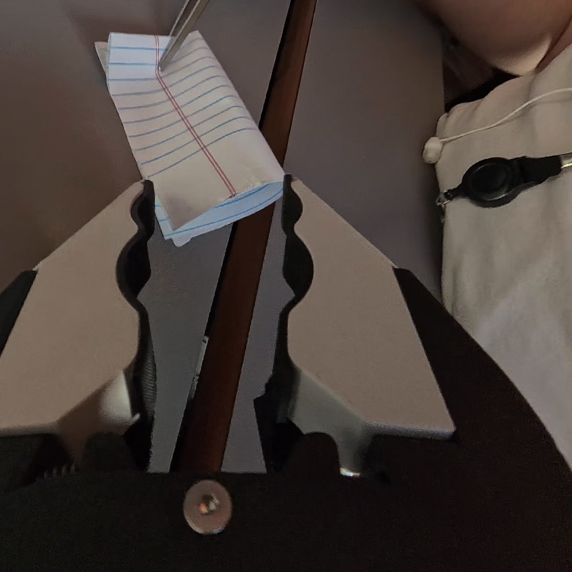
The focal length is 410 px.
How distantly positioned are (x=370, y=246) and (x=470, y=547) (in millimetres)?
62

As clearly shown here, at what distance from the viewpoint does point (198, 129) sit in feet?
0.540

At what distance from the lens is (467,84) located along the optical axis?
1.503 ft

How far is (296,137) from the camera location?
0.228m

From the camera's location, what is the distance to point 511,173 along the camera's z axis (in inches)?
10.54

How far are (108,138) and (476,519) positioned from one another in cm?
15.5

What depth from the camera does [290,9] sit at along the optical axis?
0.261 metres

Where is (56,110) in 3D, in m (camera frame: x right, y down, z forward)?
(-0.088, -0.067, 0.135)

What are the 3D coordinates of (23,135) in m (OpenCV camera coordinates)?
(-0.094, -0.054, 0.126)

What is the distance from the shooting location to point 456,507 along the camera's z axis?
6.3 centimetres

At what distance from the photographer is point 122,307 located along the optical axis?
0.080 metres

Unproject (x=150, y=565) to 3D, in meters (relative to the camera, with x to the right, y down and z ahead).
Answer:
(-0.016, 0.030, 0.049)

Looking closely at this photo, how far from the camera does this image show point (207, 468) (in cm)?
15.7

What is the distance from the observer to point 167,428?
0.487 feet
